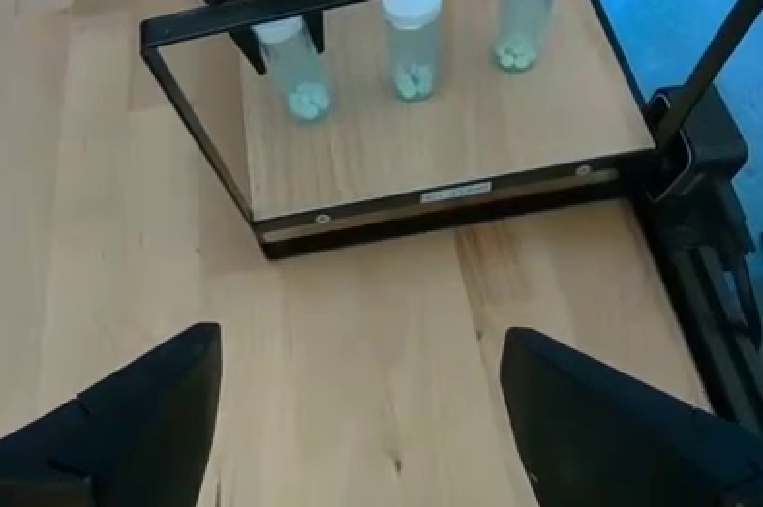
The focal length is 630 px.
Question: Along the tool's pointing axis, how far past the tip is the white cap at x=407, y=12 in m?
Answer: 0.200

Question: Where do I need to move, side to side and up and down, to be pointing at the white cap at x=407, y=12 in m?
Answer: 0.033 to the right / 0.060 up

